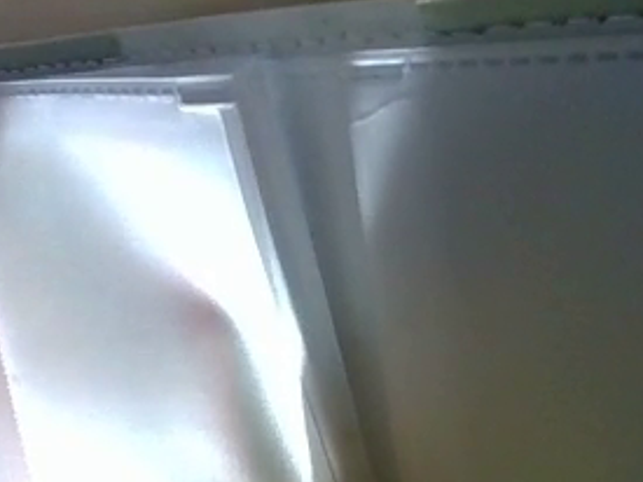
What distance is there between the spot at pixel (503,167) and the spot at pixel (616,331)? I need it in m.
0.015m

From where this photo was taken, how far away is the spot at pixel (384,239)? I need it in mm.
81mm

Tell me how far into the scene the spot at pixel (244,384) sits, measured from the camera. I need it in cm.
10.1cm

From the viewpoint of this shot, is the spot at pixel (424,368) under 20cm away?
yes

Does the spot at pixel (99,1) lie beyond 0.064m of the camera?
yes

